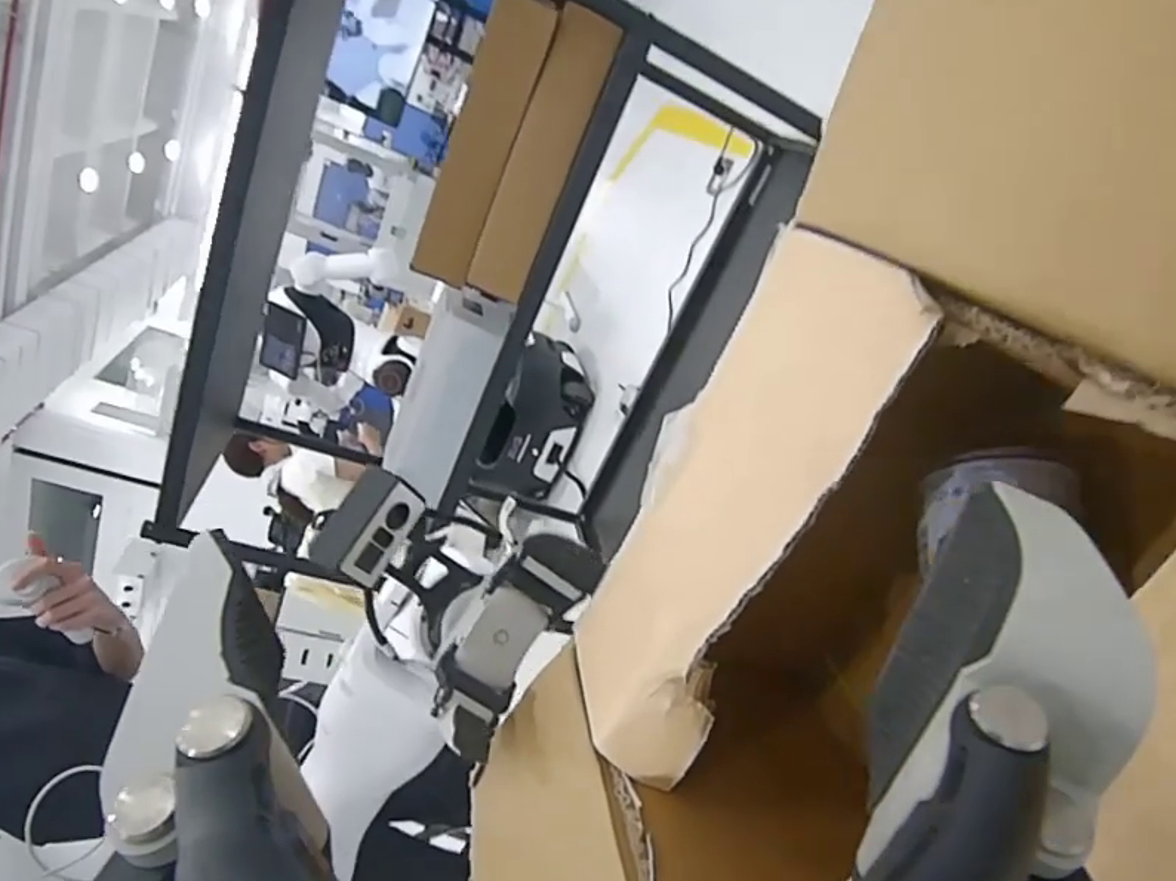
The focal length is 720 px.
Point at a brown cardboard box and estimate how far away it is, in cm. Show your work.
Pixel: (575, 68)
Opposite edges: (493, 294), (594, 13)
Size in the image = √((594 − 493)² + (294 − 13)²) = 299 px
Actual size ≈ 29.7 cm
Distance = focal length × actual size ÷ size in the image = 720 × 29.7 ÷ 299 = 71.5 cm
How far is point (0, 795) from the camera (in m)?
0.727
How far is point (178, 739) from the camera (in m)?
0.076
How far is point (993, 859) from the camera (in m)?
0.062
